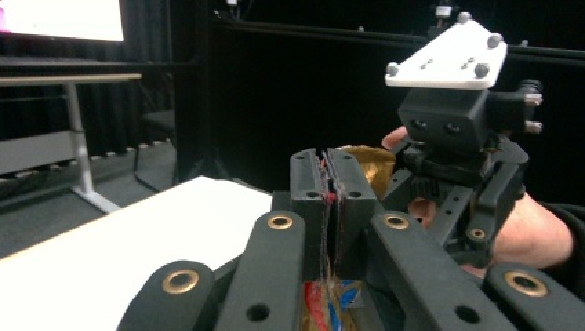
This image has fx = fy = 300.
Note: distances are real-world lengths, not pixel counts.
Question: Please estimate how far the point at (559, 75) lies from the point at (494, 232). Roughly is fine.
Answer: 102 cm

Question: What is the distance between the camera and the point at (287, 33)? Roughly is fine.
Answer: 117 cm

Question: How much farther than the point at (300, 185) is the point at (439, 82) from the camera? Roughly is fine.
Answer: 7 cm

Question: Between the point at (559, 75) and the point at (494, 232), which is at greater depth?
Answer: the point at (559, 75)

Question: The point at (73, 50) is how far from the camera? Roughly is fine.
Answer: 181 cm

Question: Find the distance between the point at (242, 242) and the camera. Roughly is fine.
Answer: 40 cm

